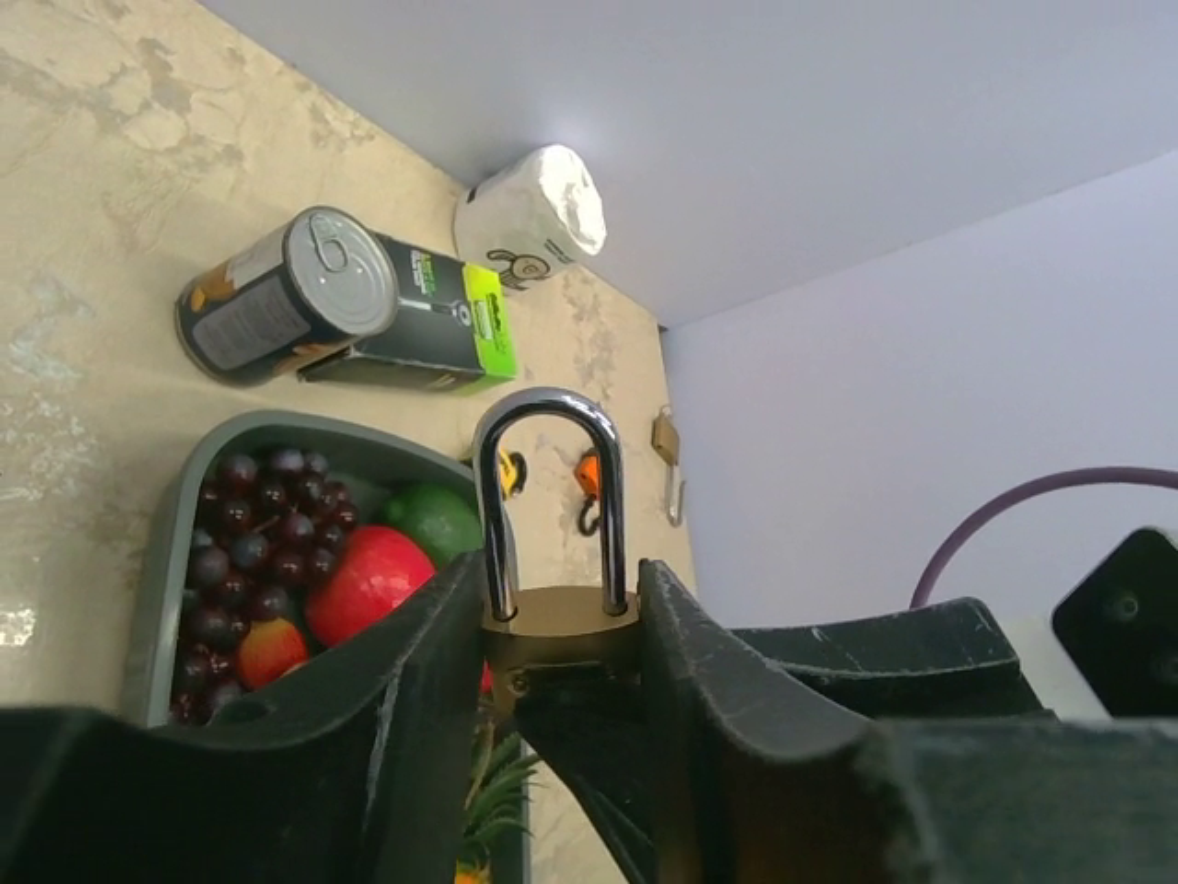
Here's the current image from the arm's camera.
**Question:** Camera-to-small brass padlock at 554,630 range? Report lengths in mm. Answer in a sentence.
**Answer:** The camera's distance to the small brass padlock at 554,630 comes out to 129 mm.

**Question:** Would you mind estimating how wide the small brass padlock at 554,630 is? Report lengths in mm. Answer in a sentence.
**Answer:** To grasp the small brass padlock at 554,630, the gripper must open about 24 mm.

